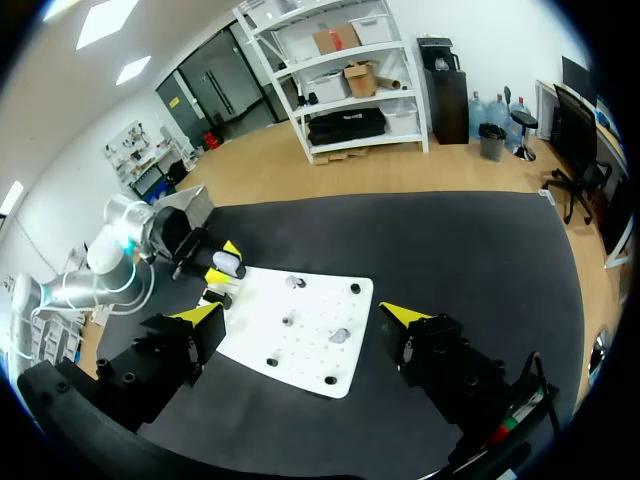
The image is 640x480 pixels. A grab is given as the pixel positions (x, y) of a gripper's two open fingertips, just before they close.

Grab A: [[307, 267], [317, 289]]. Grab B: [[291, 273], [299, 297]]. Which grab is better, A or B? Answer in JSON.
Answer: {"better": "B", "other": "misses"}

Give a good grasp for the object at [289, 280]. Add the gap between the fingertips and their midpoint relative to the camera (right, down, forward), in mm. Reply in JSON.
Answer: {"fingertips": [[285, 290], [308, 278]], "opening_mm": 39, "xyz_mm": [-16, 74, 301]}

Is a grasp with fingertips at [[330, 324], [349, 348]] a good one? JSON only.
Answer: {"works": true}

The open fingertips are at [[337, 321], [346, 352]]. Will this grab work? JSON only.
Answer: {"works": true}

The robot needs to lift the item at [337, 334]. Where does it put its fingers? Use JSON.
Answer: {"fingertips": [[337, 317], [346, 356]]}

